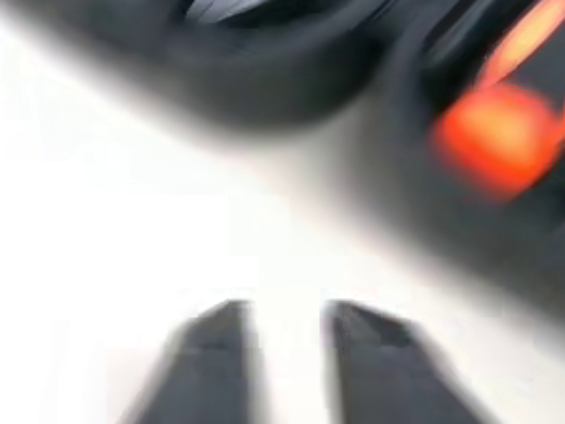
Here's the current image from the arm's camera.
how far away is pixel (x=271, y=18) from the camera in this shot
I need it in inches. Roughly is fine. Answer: About 6 inches
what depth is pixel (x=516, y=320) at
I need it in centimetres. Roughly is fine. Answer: About 14 centimetres
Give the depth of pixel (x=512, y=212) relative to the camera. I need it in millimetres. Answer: About 129 millimetres
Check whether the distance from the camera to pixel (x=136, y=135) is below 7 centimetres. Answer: No
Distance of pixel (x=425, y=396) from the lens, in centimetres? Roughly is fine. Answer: About 7 centimetres
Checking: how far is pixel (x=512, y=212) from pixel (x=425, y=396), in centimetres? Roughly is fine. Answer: About 6 centimetres
